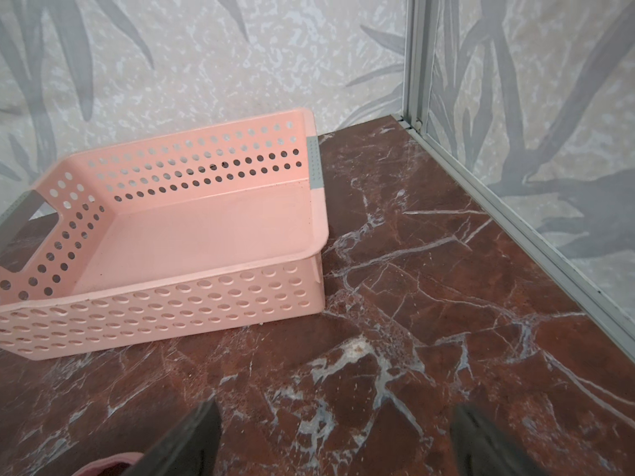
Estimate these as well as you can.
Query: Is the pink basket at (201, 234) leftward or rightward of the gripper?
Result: Left.
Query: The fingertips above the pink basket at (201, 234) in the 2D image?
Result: No.
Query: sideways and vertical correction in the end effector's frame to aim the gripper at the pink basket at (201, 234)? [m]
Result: Left: 0.154 m, down: 0.040 m.
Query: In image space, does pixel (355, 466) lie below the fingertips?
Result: Yes.
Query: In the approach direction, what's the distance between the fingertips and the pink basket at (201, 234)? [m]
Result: 0.236 m.
